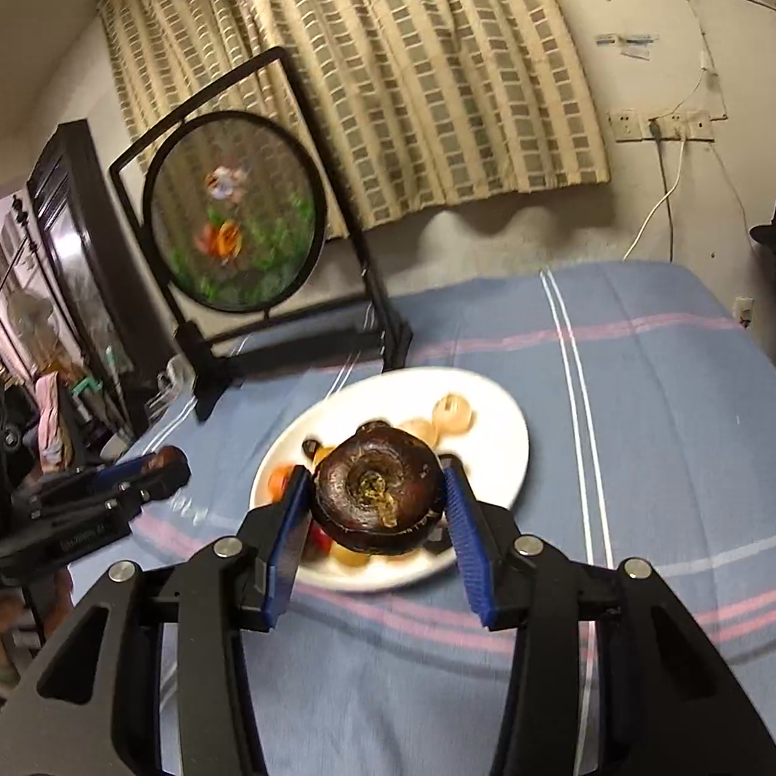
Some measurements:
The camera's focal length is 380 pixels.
Am I right that the dark fruit located at (380, 483) is wider than 2.6 centimetres? Write 1 for yes and 0 for no.

1

Width across the pale tan round fruit located at (451, 414), please.

around 3.6 centimetres

How far is the white plate located at (492, 450) located from the pale tan round fruit located at (451, 414)?

around 5.1 centimetres

Between the white plate located at (492, 450) and the dark fruit located at (380, 483), which is further from where the shot was taken?

the white plate

